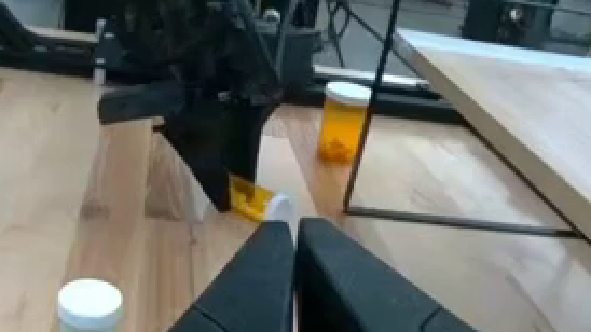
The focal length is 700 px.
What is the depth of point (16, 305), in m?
0.375
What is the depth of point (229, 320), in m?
0.071
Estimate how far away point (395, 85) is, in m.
0.856
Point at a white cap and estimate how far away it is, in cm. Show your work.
Location: (87, 298)
Endpoints: (59, 303), (121, 303)
Size in pixels = 121 - 59 = 62 px
Real size ≈ 2.5 cm
Distance = focal length · real size / size in pixels = 700 · 2.5 / 62 = 28.2 cm
